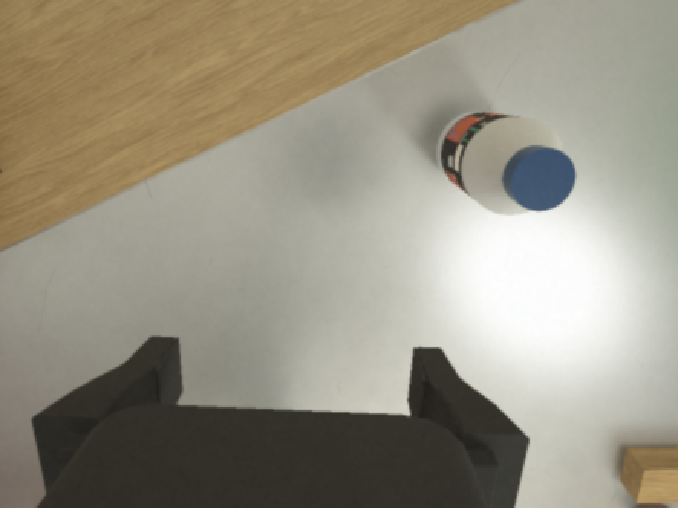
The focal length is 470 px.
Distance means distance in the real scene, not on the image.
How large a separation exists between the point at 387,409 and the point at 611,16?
0.34 m

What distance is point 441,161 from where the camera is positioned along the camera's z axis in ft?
1.06

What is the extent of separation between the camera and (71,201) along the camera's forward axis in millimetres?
961

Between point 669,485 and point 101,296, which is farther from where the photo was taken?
point 669,485

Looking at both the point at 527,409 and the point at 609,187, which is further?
the point at 527,409

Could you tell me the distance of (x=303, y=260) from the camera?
363 millimetres

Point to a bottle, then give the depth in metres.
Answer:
[505, 162], 0.235 metres

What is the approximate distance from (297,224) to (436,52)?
0.501 feet

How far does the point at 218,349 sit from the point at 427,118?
0.25m

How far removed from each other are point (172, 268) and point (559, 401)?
342 millimetres

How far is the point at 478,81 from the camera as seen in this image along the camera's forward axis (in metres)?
0.32

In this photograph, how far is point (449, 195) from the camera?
34.6cm

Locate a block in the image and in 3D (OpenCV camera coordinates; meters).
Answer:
[674,475], at (0.283, 0.187, 0.400)

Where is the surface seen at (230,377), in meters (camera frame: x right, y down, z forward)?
(-0.093, 0.105, 0.397)

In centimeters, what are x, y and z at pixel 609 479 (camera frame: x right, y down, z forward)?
(24.8, 20.7, 43.4)

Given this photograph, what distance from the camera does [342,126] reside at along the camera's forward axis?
1.081ft

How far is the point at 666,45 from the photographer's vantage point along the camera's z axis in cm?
31.3

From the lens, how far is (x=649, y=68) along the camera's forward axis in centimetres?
31.8
